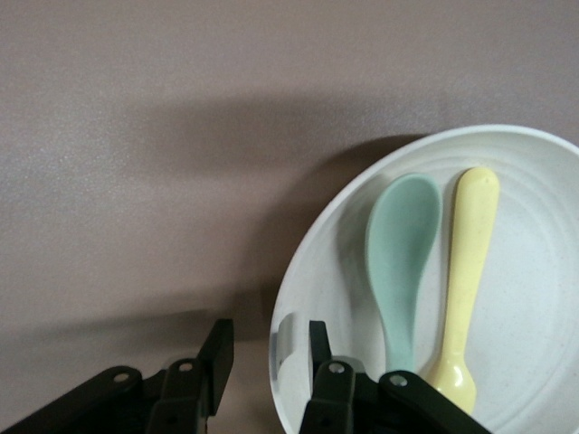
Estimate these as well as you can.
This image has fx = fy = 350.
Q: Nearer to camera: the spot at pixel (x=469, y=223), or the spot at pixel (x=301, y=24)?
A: spot at pixel (x=301, y=24)
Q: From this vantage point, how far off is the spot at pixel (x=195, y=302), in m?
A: 0.165
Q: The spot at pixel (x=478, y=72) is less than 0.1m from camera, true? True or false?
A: False
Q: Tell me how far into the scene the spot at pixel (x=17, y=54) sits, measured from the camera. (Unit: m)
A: 0.133
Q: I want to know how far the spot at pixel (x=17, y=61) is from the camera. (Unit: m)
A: 0.133
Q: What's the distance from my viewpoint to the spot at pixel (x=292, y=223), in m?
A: 0.168
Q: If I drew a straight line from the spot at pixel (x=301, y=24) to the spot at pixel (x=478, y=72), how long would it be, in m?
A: 0.091
